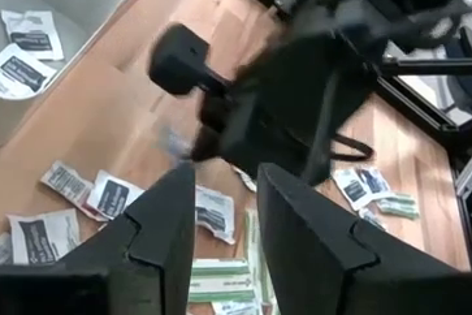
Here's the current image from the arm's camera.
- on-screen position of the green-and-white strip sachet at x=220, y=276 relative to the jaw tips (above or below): below
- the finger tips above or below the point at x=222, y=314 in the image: above
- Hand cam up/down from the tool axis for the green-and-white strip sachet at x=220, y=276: down
